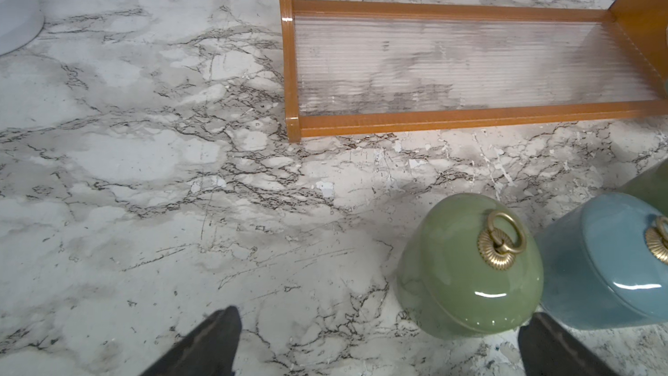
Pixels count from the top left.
Going 10 centimetres along the direction the fingers point: short of the blue jar at (620, 265) still?
A: No
B: Yes
=> A
Going 8 centimetres along the direction the fingers point: short of the green jar at (469, 271) still?
A: Yes
B: No
=> B
Going 20 centimetres along the direction the fingers point: short of the bottom tier at (401, 67) still?
A: Yes
B: No
=> A
How far must I translate sideways so my jaws align with the green jar at (469, 271)?
A: 5 centimetres right
B: 5 centimetres left
=> A
Determine whether the gripper is lined up with the bottom tier at (401, 67) to a tolerance of 1 centimetre.
A: Yes
B: No
=> B
Which way should I jog the tool to line it up with the blue jar at (620, 265), left or right?
A: right
B: left
=> A
